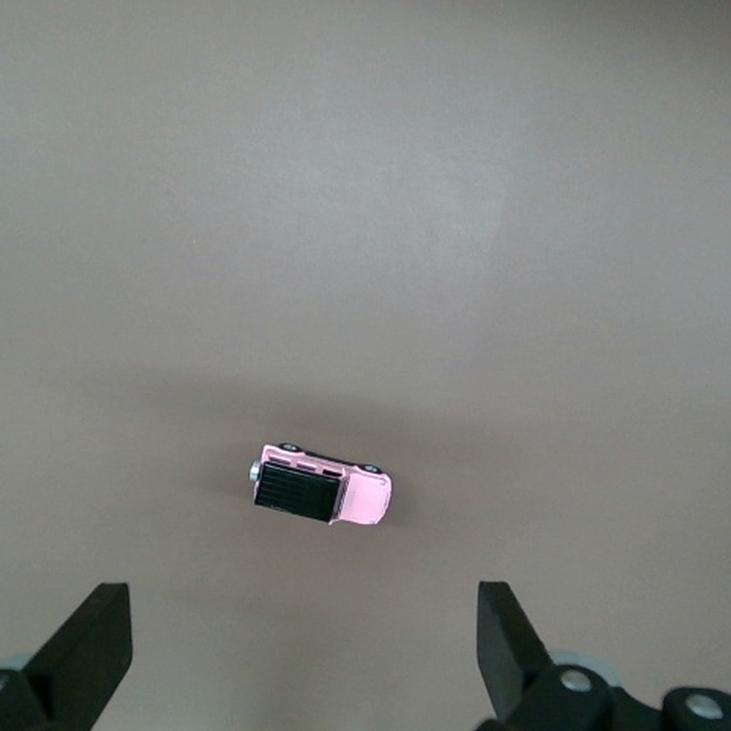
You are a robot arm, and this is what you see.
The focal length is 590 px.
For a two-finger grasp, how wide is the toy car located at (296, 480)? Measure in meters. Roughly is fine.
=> 0.06
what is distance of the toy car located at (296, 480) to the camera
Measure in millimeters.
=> 525
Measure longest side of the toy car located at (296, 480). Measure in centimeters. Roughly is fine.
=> 13
